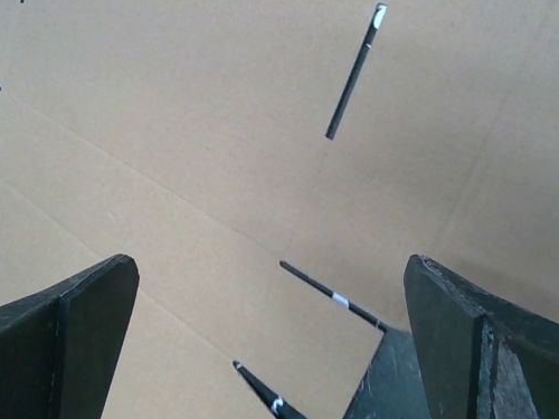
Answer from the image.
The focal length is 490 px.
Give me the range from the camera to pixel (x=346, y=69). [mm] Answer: 209
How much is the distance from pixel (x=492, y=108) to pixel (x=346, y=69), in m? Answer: 0.06
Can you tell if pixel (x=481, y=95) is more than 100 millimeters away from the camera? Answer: yes
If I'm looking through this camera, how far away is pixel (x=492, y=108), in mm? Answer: 178
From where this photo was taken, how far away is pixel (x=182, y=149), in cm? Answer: 26
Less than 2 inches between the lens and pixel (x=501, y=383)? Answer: no
